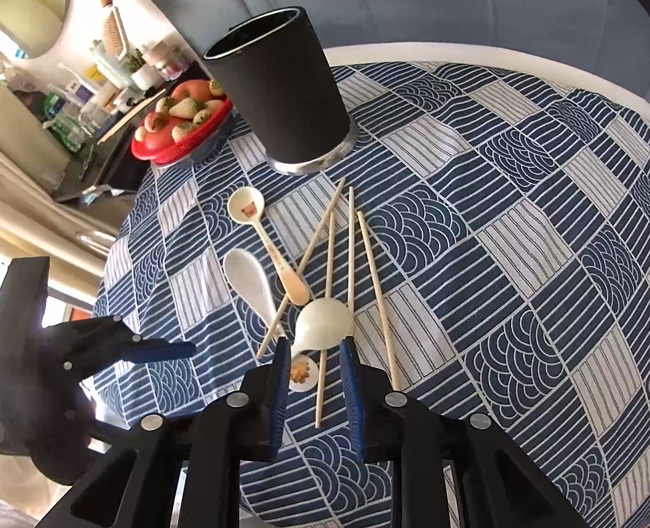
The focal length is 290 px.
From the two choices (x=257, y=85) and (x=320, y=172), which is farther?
(x=320, y=172)

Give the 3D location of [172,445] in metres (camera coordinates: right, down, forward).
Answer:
(-0.042, 0.051, 0.059)

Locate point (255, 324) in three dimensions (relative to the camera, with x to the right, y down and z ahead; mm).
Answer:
(-63, 55, 251)

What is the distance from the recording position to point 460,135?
0.259 metres

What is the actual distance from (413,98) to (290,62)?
0.607 feet

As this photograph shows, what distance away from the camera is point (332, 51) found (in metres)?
0.409

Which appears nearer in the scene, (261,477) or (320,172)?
(261,477)

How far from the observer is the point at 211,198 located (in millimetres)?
337

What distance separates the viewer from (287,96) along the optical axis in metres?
0.219

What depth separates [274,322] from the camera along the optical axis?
23.5 cm

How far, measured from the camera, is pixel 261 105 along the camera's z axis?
0.225 meters

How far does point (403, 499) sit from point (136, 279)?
1.326 ft

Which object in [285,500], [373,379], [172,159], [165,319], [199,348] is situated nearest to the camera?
[373,379]

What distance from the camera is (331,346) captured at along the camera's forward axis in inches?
8.60

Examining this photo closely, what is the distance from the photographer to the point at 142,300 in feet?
1.031

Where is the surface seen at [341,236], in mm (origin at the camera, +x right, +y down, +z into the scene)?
(15, -25, 259)

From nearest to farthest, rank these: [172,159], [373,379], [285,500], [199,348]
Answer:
1. [373,379]
2. [285,500]
3. [199,348]
4. [172,159]

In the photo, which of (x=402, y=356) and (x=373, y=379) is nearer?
(x=373, y=379)

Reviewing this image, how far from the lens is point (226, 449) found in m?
0.056

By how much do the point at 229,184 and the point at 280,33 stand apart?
8.24 inches

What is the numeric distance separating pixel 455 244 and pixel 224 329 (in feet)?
0.735

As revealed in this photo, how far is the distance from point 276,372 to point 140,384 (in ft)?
0.933

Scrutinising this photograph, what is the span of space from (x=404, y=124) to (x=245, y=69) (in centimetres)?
18.8
